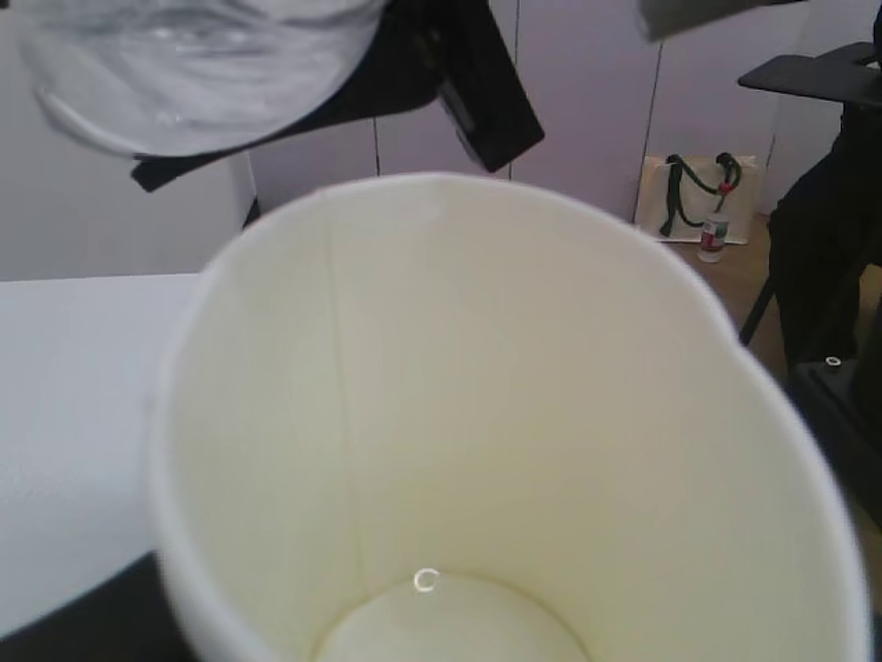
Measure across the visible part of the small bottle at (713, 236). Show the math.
True size ≈ 14.4 cm
Edges: (708, 262), (718, 214)
Apparent size = √((718 − 708)² + (262 − 214)²) = 49 px
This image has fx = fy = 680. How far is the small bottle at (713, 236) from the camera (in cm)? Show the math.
Depth = focal length × true size / apparent size = 680 × 14.4 / 49 = 199.8 cm
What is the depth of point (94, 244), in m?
1.042
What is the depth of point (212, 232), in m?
1.601
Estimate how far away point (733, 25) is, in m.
1.861
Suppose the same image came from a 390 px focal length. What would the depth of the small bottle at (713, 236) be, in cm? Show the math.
Depth = focal length × true size / apparent size = 390 × 14.4 / 49 = 114.6 cm
